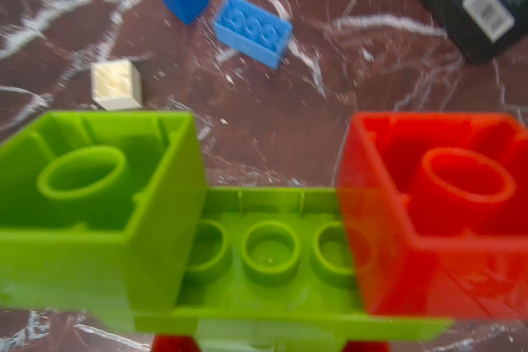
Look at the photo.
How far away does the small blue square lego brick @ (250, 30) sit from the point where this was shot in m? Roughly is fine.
0.22 meters
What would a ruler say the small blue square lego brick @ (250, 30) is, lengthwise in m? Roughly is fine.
0.07 meters
